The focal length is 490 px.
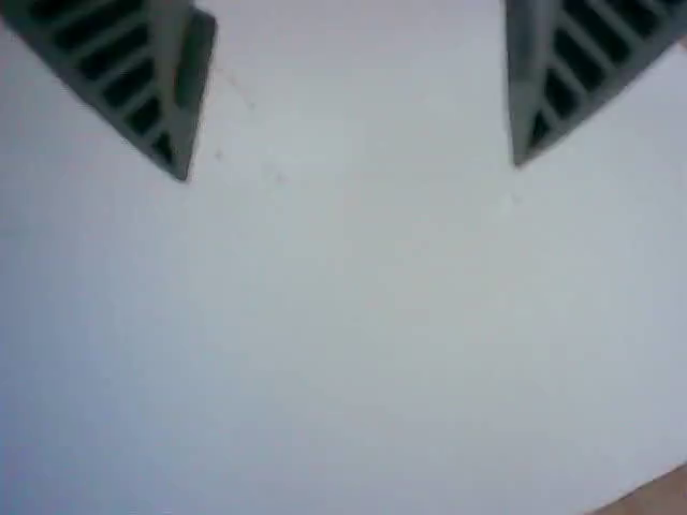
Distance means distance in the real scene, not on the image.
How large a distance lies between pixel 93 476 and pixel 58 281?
8.5cm

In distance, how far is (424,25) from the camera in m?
0.202

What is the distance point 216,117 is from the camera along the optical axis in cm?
19.6

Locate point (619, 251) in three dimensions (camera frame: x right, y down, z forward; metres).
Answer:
(0.130, 0.000, 0.221)

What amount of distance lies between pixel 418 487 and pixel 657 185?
0.174 meters

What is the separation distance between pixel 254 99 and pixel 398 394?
14.1 cm

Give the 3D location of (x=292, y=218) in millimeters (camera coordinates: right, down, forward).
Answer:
(-17, -14, 205)

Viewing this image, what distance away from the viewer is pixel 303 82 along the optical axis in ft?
0.652

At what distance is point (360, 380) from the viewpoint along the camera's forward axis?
216 mm

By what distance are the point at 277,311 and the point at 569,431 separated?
14.8 cm

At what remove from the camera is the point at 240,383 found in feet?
0.691

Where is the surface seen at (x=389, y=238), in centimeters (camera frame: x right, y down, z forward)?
(2.5, -0.5, 21.0)

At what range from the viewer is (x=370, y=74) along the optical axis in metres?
0.202

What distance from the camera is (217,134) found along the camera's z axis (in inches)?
7.77

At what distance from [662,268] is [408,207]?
0.122 metres

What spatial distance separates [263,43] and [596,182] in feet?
0.508

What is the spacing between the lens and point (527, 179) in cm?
21.3

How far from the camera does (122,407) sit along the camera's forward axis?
0.675ft
